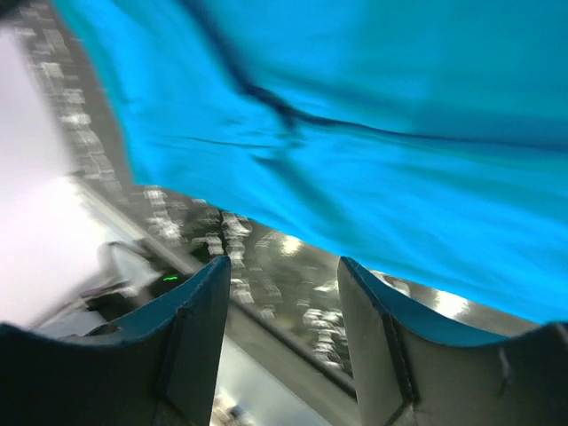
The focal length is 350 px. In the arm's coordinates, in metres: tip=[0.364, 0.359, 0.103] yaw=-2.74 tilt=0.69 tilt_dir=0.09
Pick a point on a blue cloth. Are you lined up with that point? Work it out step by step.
Blue cloth: at (391, 133)
Spot straight below the gripper: (375, 177)
Error right in the image ≈ 0.006 m
Error up in the image ≈ 0.029 m
Image right, in the arm's axes = (cos(yaw), sin(yaw)) = (cos(-2.74), sin(-2.74)) = (-0.920, -0.391)
Image up, in the arm's axes = (-sin(yaw), cos(yaw)) = (0.391, -0.920)
Move = error right × image right + error up × image up = 0.006 × (-0.920, -0.391) + 0.029 × (0.391, -0.920) = (0.006, -0.029) m
New position = tip + move = (0.364, 0.359) + (0.006, -0.029) = (0.370, 0.330) m
Length of the move = √(0.006² + (-0.029)²) = 0.030 m
Lined up (within 0.02 m)? 0.030 ≥ 0.02, so no
